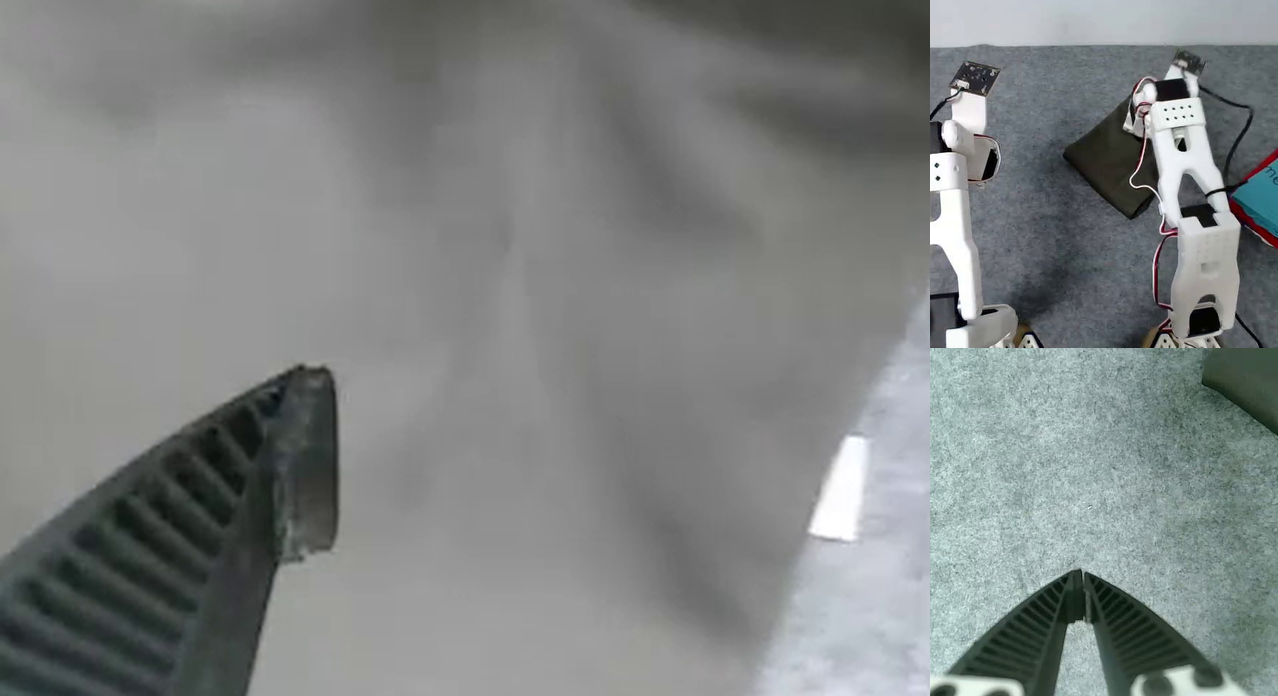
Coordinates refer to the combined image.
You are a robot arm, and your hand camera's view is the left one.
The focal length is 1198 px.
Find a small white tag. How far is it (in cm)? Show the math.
Location: (838, 484)
Endpoints: (829, 539), (863, 438)
Span in pixels = √((863 − 829)² + (539 − 438)²) = 107 px
Real span ≈ 1.7 cm
Depth = focal length × real span / span in pixels = 1198 × 1.7 / 107 = 19.0 cm
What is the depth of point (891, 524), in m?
0.18
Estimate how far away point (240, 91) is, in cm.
18.3
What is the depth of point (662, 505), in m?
0.19
